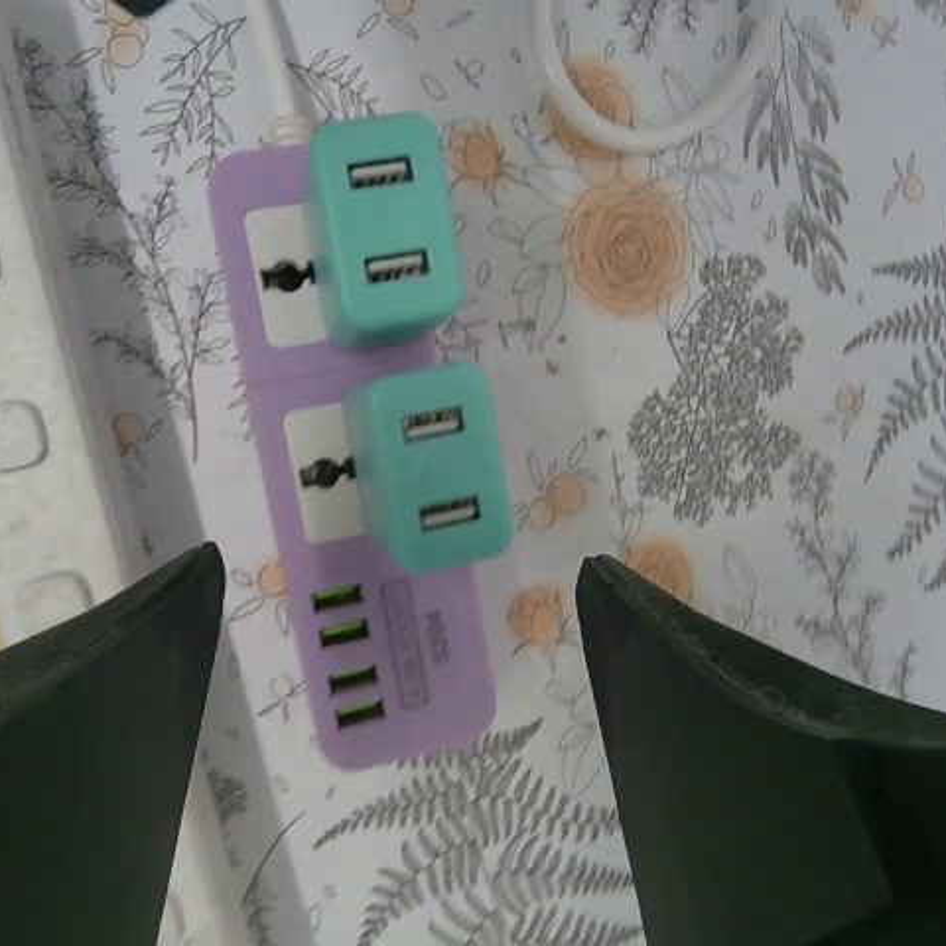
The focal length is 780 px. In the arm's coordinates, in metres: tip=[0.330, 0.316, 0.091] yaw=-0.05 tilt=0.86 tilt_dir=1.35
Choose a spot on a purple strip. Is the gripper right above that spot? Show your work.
Purple strip: at (387, 720)
Spot straight below the gripper: (394, 566)
Offset right in the picture ≈ 0.006 m
Offset up in the picture ≈ -0.048 m
Picture right, in the arm's axes = (cos(yaw), sin(yaw)) = (cos(-0.05), sin(-0.05)) = (0.999, -0.050)
Picture up, in the arm's axes = (-sin(yaw), cos(yaw)) = (0.050, 0.999)
Move = offset right × picture right + offset up × picture up = 0.006 × (0.999, -0.050) + (-0.048) × (0.050, 0.999) = (0.004, -0.048) m
New position = tip + move = (0.330, 0.316) + (0.004, -0.048) = (0.334, 0.268) m
Length of the move = √(0.004² + (-0.048)²) = 0.048 m
Lined up (within 0.02 m)? 0.048 ≥ 0.02, so no
